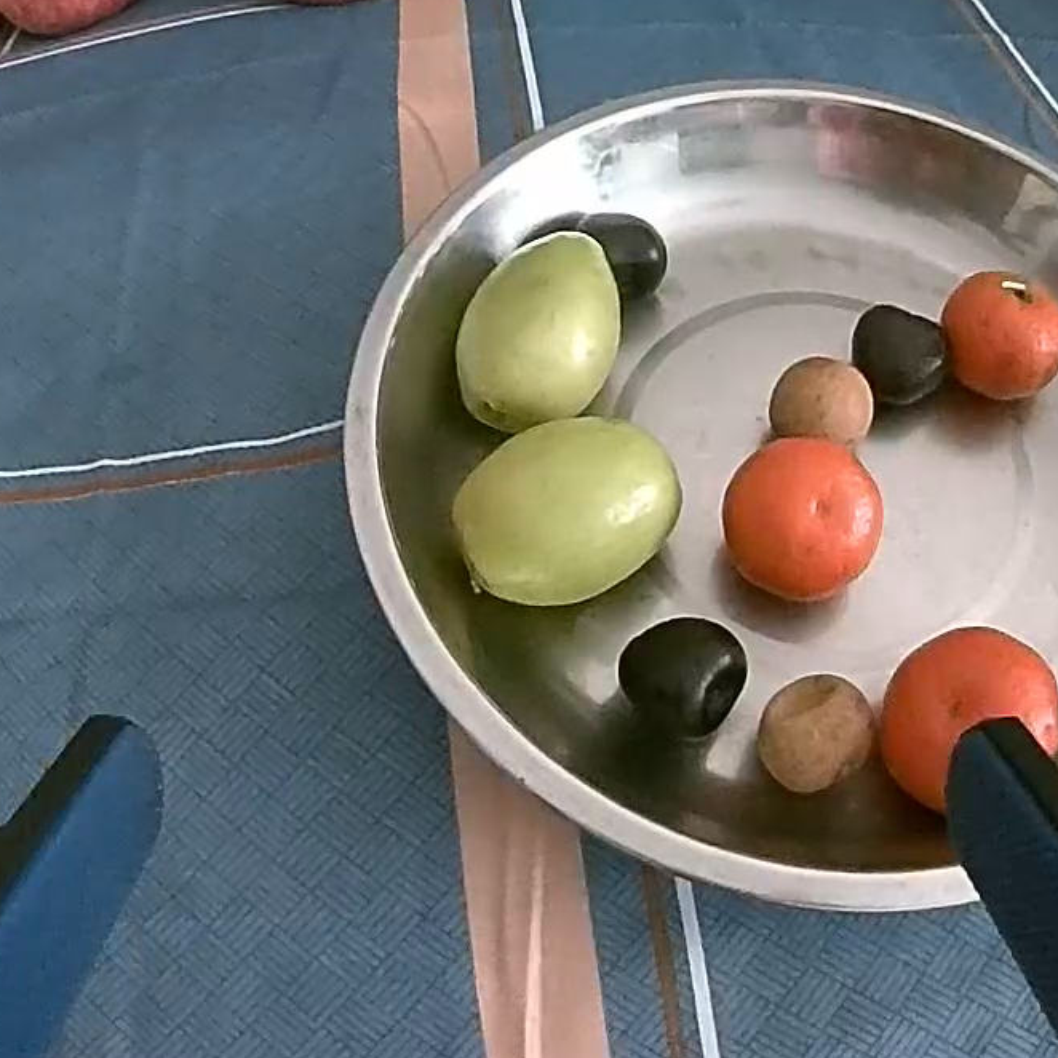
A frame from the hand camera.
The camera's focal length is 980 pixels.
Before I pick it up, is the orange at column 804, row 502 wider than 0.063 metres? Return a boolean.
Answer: False
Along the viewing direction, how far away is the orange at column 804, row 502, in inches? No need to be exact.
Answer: Approximately 8 inches.
